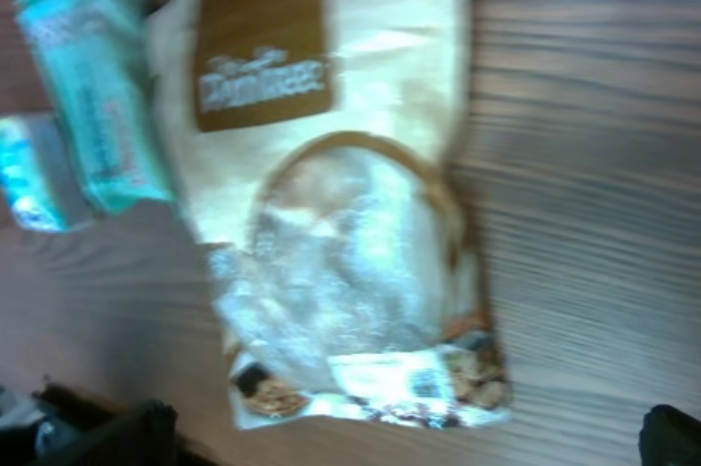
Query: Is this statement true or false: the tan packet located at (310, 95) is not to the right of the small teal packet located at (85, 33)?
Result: False
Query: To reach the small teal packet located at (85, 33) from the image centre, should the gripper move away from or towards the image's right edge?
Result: Away from
